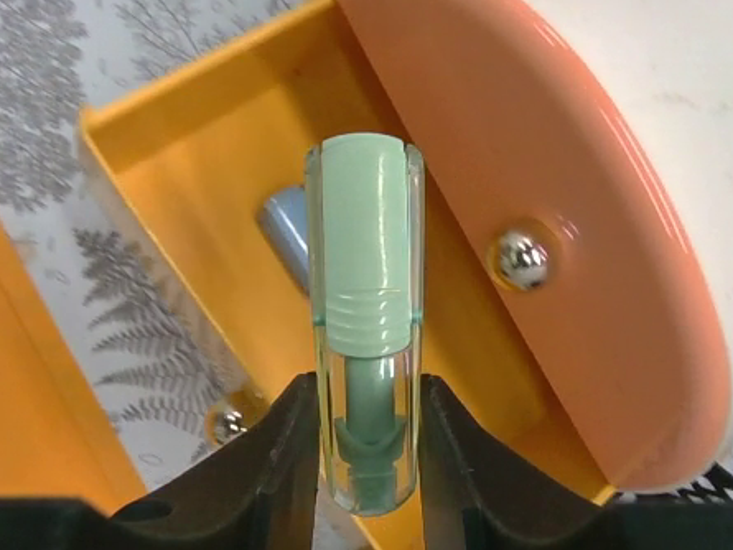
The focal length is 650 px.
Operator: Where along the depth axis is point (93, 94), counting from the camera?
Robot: 35.5 cm.
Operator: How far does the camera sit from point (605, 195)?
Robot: 16.9 cm.
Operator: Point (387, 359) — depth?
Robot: 14.5 cm.
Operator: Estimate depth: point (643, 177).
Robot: 16.1 cm.
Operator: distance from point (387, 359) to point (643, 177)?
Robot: 7.9 cm.
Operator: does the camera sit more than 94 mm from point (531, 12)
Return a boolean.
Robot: True
